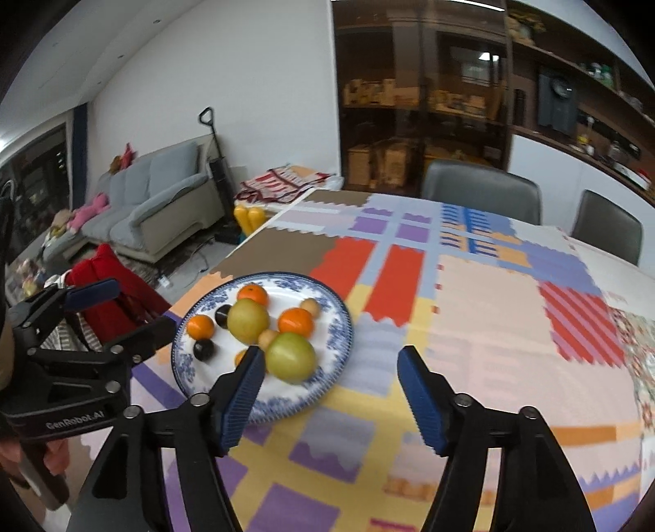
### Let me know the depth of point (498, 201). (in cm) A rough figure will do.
56 cm

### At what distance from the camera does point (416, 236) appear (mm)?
452 mm

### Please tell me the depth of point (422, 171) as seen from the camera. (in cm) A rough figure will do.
110 cm

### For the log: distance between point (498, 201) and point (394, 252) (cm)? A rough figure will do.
42 cm

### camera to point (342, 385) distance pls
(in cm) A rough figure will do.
24 cm

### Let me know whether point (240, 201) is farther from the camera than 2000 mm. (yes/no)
no

